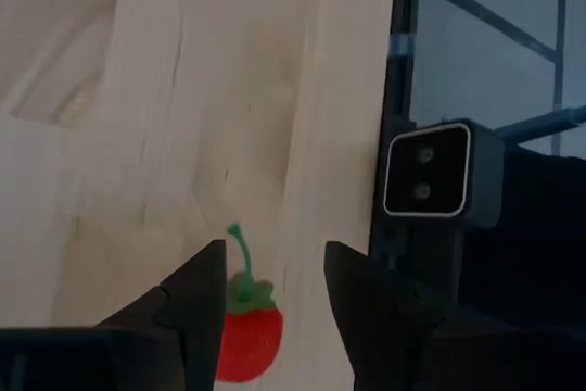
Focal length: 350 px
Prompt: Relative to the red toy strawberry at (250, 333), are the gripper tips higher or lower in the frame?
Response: higher

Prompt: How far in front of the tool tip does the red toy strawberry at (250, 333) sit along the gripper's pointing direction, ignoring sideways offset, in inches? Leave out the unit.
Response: 0.4

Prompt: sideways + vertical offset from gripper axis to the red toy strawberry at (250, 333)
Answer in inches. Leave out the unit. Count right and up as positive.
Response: -0.3, -1.5

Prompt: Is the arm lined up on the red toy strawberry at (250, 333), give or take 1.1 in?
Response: no

